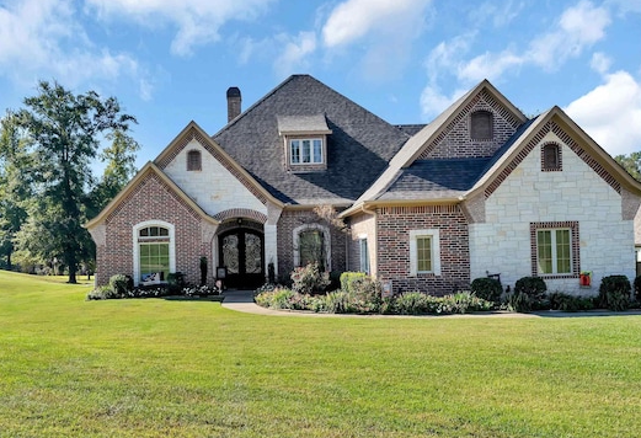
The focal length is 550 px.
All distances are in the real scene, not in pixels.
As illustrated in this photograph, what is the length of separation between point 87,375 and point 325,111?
20.7 metres

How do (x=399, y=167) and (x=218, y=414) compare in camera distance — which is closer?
(x=218, y=414)

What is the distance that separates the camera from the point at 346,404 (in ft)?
20.6

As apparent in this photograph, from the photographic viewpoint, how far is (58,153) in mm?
36273

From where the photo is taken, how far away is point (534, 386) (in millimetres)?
6924

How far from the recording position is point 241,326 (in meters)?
12.5

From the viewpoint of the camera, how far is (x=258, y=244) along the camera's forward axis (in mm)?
25925

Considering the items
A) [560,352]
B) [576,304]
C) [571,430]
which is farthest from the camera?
[576,304]

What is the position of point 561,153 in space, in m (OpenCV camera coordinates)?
(7.51, -2.05, 16.94)

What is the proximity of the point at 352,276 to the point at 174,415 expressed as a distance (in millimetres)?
11411

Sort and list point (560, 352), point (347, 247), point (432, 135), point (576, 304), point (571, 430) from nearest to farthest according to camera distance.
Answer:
1. point (571, 430)
2. point (560, 352)
3. point (576, 304)
4. point (432, 135)
5. point (347, 247)

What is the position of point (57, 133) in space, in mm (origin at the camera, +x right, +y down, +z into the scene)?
(-17154, -5571, 36288)

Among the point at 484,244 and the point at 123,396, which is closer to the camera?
the point at 123,396

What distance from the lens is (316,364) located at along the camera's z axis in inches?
325

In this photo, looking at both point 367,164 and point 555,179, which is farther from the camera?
point 367,164

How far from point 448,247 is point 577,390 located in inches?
409

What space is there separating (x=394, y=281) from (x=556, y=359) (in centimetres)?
873

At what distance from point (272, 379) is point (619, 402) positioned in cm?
427

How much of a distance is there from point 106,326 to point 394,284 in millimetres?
8355

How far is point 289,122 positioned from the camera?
25.4 metres

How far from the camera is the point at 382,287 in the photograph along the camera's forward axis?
53.0 feet

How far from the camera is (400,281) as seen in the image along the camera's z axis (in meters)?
17.0

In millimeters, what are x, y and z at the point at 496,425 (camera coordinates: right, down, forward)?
(1792, 2099, 5532)
